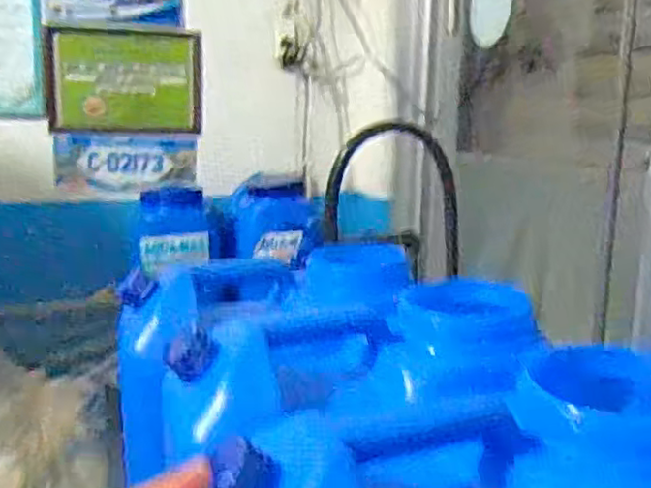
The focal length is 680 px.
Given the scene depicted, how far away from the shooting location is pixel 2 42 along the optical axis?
4.440 feet

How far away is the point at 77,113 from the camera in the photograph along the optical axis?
1.446 m

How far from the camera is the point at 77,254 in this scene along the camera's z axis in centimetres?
160.2

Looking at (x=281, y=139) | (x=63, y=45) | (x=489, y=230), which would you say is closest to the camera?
(x=489, y=230)

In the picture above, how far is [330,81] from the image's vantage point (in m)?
1.560

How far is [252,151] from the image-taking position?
5.044 ft

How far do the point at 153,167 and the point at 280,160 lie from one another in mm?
286

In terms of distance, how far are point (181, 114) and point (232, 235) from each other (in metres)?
0.363

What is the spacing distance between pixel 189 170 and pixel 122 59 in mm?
276

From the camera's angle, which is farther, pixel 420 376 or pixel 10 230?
pixel 10 230

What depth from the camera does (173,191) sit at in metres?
1.277

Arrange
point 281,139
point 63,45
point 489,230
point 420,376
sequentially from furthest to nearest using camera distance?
point 281,139, point 63,45, point 489,230, point 420,376

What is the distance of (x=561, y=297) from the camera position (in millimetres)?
1148

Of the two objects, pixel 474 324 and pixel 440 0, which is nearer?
pixel 474 324

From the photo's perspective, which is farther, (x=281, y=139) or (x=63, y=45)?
(x=281, y=139)

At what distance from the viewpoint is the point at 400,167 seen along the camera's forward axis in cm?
150.9

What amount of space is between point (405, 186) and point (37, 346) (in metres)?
0.877

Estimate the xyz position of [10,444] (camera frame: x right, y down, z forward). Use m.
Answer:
(-0.637, 0.406, 1.365)

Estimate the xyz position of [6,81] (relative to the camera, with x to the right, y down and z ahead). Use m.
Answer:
(-0.656, -0.333, 1.388)

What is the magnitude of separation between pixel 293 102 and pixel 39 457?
3.024 ft

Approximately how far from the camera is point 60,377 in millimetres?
1468

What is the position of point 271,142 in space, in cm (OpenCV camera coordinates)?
(-12.2, -23.0, 153.9)

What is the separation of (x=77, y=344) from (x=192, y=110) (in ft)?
1.912
